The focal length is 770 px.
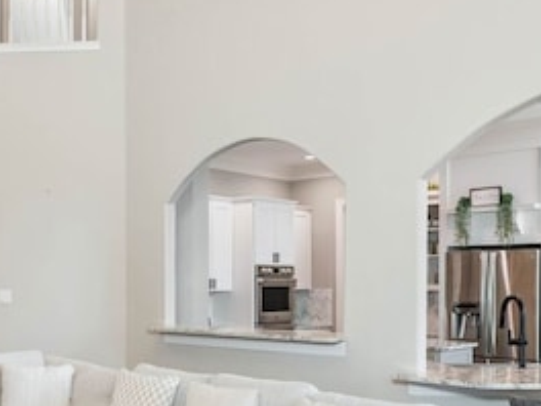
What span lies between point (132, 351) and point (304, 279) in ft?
13.1

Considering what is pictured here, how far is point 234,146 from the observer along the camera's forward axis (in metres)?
5.97

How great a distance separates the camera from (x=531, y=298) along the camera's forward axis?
778 centimetres

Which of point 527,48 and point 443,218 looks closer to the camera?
point 527,48

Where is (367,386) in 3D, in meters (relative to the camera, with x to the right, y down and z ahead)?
(0.61, 1.18, 5.01)

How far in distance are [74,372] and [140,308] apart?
171 centimetres

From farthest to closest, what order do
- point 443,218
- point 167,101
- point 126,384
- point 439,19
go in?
point 443,218, point 167,101, point 439,19, point 126,384

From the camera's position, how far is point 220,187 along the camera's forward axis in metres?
9.19

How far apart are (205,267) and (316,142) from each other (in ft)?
6.15

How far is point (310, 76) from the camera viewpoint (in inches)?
216

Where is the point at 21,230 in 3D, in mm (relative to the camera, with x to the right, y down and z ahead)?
(-2088, 219, 6265)

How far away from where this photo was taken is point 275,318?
9.04 m

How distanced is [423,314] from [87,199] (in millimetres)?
2988

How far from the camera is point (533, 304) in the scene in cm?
778

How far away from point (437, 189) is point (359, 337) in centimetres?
364

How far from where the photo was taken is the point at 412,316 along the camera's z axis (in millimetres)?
4904

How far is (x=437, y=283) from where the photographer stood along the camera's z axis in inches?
327

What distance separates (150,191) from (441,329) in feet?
11.5

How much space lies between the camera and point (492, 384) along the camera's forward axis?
14.0 feet

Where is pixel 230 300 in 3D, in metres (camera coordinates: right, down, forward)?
(-0.46, 1.12, 8.82)

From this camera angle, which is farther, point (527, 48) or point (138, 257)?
point (138, 257)

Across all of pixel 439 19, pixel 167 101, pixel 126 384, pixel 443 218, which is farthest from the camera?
pixel 443 218
